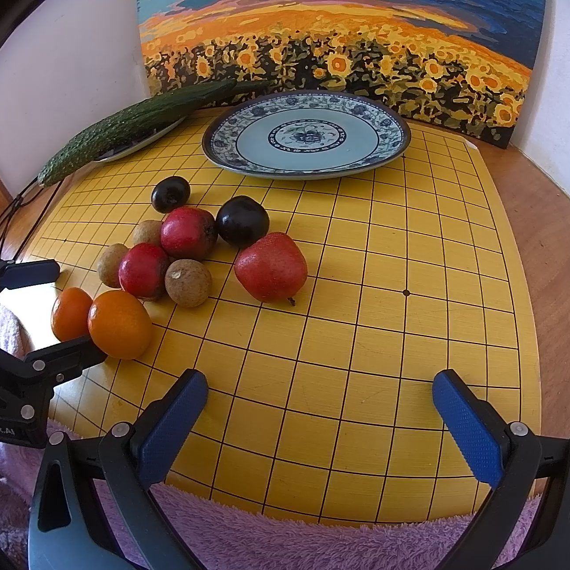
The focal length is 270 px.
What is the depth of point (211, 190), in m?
0.18
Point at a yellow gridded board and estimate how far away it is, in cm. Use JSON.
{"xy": [318, 422], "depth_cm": 10.5}
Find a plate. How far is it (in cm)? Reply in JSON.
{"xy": [306, 135], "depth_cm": 20.6}
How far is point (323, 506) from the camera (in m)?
0.09
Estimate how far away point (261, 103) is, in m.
0.23
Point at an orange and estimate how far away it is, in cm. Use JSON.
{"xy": [119, 321], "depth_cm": 9.8}
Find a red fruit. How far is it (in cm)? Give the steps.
Pixel: (272, 268)
Edge pixels: (245, 288), (300, 251)
Span in pixels = sqrt((300 - 245)^2 + (288 - 251)^2) = 66 px
True span ≈ 2.9 cm
Distance = focal length * true span / span in pixels = 270 * 2.9 / 66 = 11.9 cm
